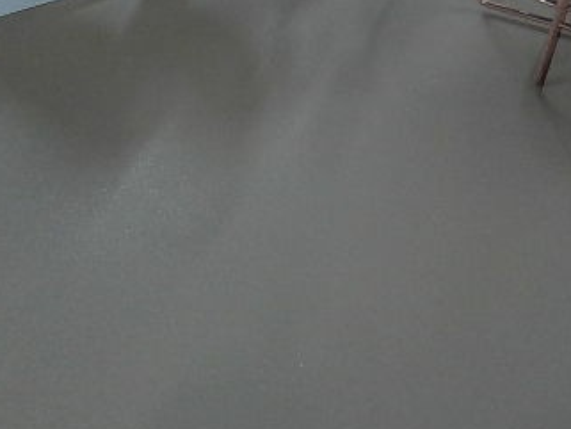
1. What's the z-distance of the point at (427, 40) from the camera?
[A] 3899 mm [B] 886 mm [C] 422 mm [D] 1859 mm
[C]
2. What's the z-distance of the point at (530, 139) from the camera?
[A] 594 mm [B] 252 mm [C] 387 mm [D] 911 mm
[C]
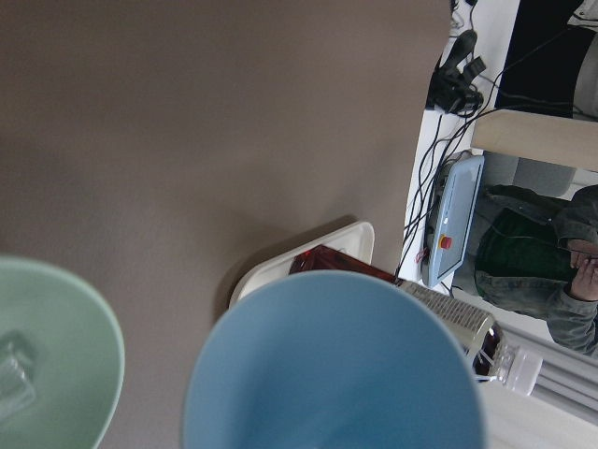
3. What's the z-distance of the point at (130, 224) from the camera?
[A] 1195 mm [B] 258 mm [C] 556 mm [D] 120 mm
[B]
4. What's the z-distance of the point at (357, 433) from the camera?
[A] 242 mm [B] 168 mm
[B]
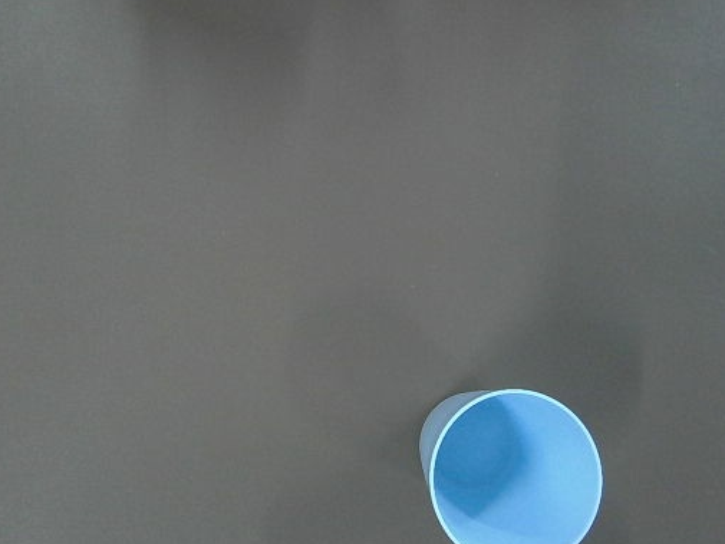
5. What's the z-distance of the point at (639, 462) from the camera?
[A] 381 mm [B] 1291 mm [C] 701 mm
[A]
6. What's the z-distance of the point at (363, 299) from the camera?
[A] 373 mm [B] 81 mm [C] 174 mm
[A]
